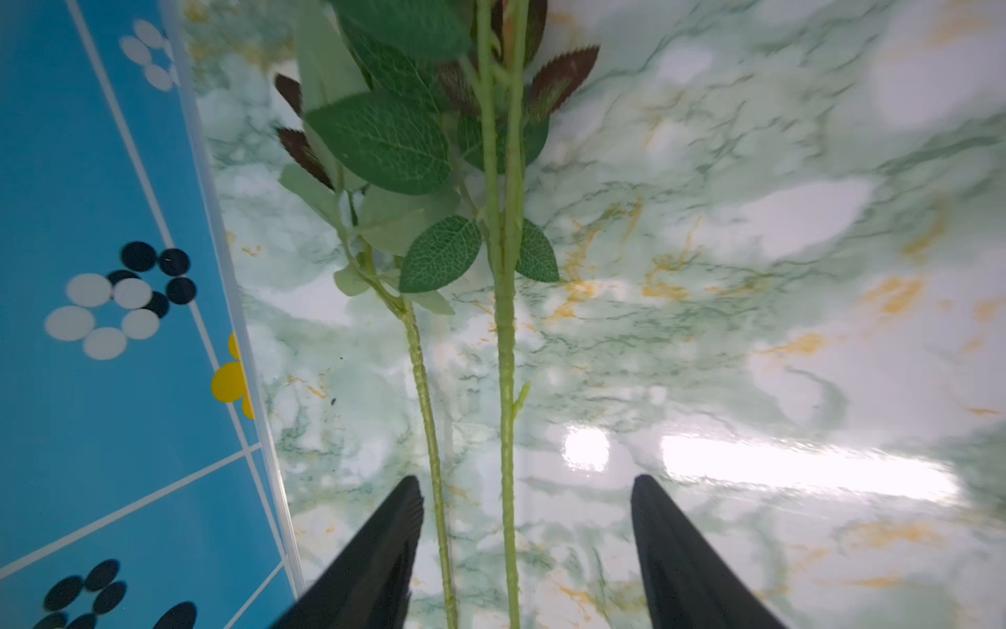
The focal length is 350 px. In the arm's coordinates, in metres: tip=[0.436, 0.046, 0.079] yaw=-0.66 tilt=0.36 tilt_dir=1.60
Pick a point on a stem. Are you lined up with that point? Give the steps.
Stem: pixel (410, 313)
Going straight down, the gripper lands at: (554, 382)
Offset right in the picture ≈ -0.065 m
Offset up in the picture ≈ 0.031 m
Picture right, in the arm's axes = (cos(yaw), sin(yaw)) = (cos(-0.66), sin(-0.66)) = (0.790, -0.613)
Picture up, in the arm's axes = (-sin(yaw), cos(yaw)) = (0.613, 0.790)
Move = offset right × picture right + offset up × picture up = -0.065 × (0.790, -0.613) + 0.031 × (0.613, 0.790) = (-0.032, 0.064) m
Target = tip + move = (0.436, 0.046) + (-0.032, 0.064) = (0.404, 0.110) m
Distance to move = √((-0.032)² + 0.064²) = 0.072 m
Lined up (within 0.02 m)? 0.072 ≥ 0.02, so no
